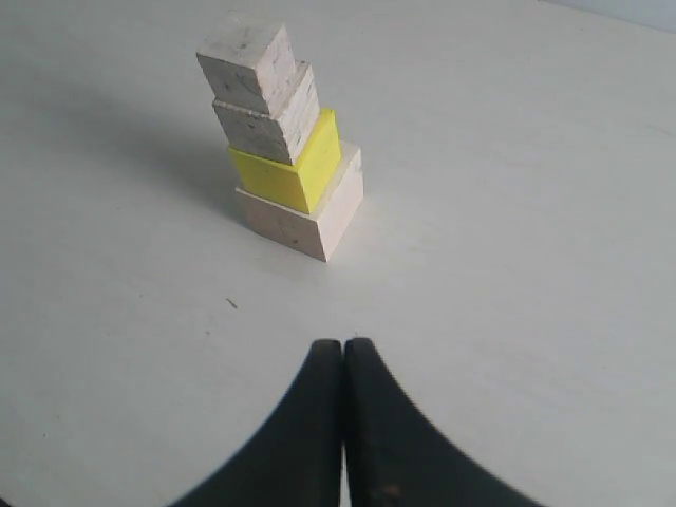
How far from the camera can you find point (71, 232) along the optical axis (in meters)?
0.52

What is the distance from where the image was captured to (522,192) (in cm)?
49.1

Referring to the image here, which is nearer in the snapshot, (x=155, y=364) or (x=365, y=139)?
(x=155, y=364)

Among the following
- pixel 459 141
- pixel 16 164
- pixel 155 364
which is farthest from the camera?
pixel 16 164

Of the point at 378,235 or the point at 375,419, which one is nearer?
the point at 375,419

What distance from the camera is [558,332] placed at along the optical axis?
42.7cm

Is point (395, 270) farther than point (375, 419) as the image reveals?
Yes

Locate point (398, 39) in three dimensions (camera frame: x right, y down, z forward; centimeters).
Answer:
(7.1, -22.5, 60.3)

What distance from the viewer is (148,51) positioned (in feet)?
2.09

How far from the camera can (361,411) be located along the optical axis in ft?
0.28

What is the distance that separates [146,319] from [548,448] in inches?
13.68

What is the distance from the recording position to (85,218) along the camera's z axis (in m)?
0.53

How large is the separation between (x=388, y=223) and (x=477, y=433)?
0.20 metres

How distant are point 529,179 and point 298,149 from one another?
9.88 inches

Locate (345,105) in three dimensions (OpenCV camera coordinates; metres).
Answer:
(0.010, -0.140, 0.565)

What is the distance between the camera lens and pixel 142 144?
0.57 metres

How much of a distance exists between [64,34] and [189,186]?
1.021ft

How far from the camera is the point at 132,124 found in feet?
1.92

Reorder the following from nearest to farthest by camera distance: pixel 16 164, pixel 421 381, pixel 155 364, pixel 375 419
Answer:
pixel 375 419 < pixel 421 381 < pixel 155 364 < pixel 16 164

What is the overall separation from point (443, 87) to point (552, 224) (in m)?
0.19

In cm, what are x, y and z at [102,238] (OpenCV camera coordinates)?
(-23.0, 0.3, 51.7)

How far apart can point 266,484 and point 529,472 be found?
0.38 metres

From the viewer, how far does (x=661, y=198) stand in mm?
473
